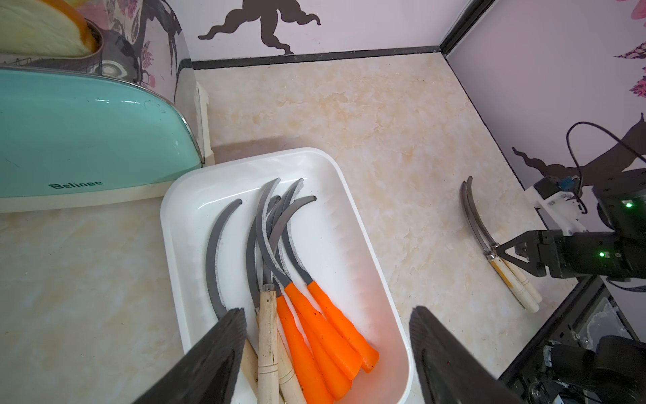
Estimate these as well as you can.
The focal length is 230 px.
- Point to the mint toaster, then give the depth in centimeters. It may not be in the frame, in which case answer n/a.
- 88,140, 21 cm
